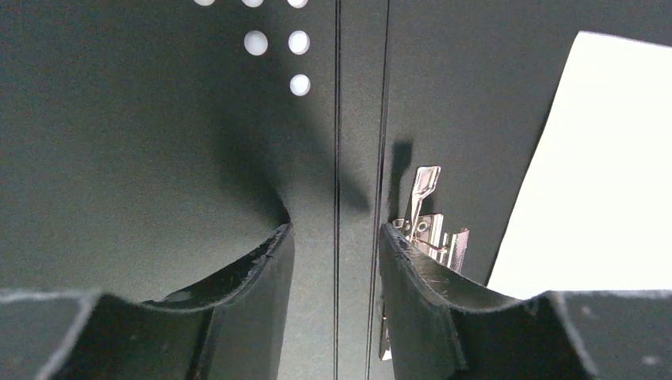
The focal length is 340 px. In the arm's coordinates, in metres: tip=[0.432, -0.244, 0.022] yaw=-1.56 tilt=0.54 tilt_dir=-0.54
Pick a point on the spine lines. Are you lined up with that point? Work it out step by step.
Spine lines: at (337, 238)
Going straight down, the gripper lands at: (328, 222)
Offset right in the picture ≈ 0.004 m
Offset up in the picture ≈ -0.009 m
Picture right, in the arm's axes = (cos(yaw), sin(yaw)) = (cos(-1.56), sin(-1.56)) = (0.011, -1.000)
Picture up, in the arm's axes = (-sin(yaw), cos(yaw)) = (1.000, 0.011)
Move = offset right · picture right + offset up · picture up = 0.004 · (0.011, -1.000) + (-0.009) · (1.000, 0.011) = (-0.009, -0.004) m
Goal = tip + move = (0.432, -0.244) + (-0.009, -0.004) = (0.423, -0.248) m
Distance to move = √((-0.009)² + (-0.004)²) = 0.010 m
Lined up (within 0.02 m)? 0.010 < 0.02, so yes
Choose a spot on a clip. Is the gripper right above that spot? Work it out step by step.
Clip: at (429, 229)
Going straight down, the gripper lands at: (328, 222)
Offset right in the picture ≈ 0.054 m
Offset up in the picture ≈ -0.013 m
Picture right, in the arm's axes = (cos(yaw), sin(yaw)) = (cos(-1.56), sin(-1.56)) = (0.011, -1.000)
Picture up, in the arm's axes = (-sin(yaw), cos(yaw)) = (1.000, 0.011)
Move = offset right · picture right + offset up · picture up = 0.054 · (0.011, -1.000) + (-0.013) · (1.000, 0.011) = (-0.012, -0.054) m
Goal = tip + move = (0.432, -0.244) + (-0.012, -0.054) = (0.420, -0.298) m
Distance to move = √((-0.012)² + (-0.054)²) = 0.055 m
Lined up (within 0.02 m)? 0.055 ≥ 0.02, so no
